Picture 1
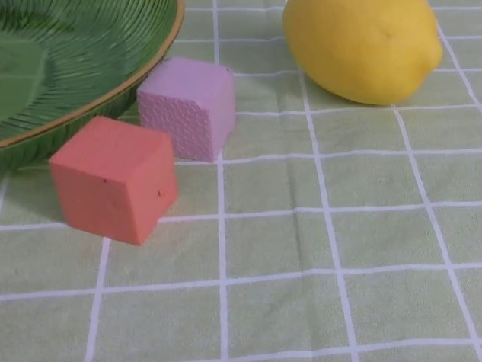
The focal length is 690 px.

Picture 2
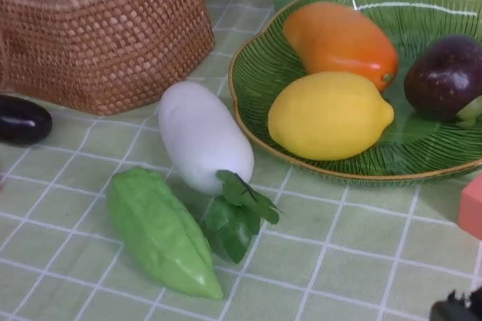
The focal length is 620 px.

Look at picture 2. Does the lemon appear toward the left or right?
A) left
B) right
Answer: B
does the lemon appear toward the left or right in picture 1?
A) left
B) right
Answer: B
